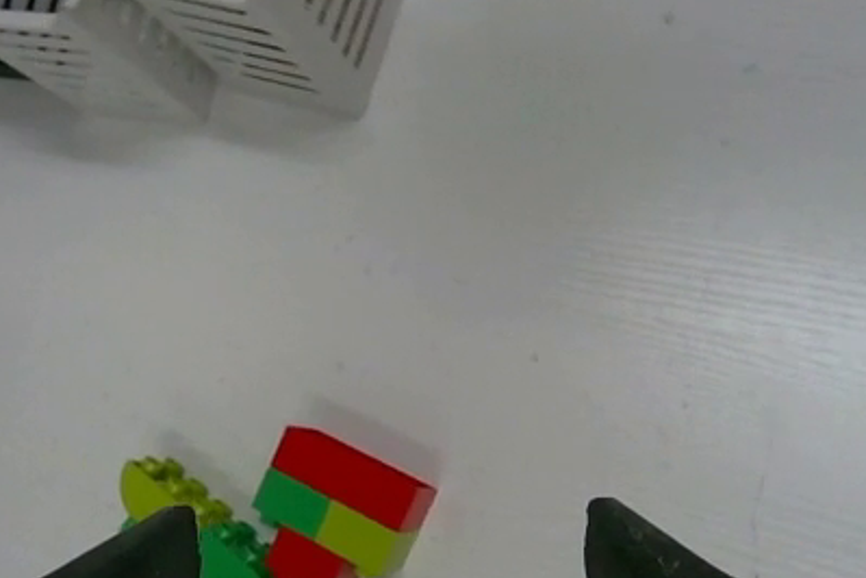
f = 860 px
Question: With the gripper fixed, is moving the yellow-green brick at x=376, y=548 to the right what it would take to align them?
Answer: yes

Question: what's the camera-frame offset from the yellow-green brick at x=376, y=548 to the green brick at x=283, y=500 (left/right, up/down, forward/back)? I need it in centimetres. Roughly is fine.
Answer: left 4, up 2 and forward 1

Question: Should the gripper move right or left so that it ends up farther from the white basket at x=298, y=38?
Answer: right

Question: Which vertical direction in the frame gets the white basket at x=298, y=38 over to the yellow-green brick at x=376, y=548?
Answer: down

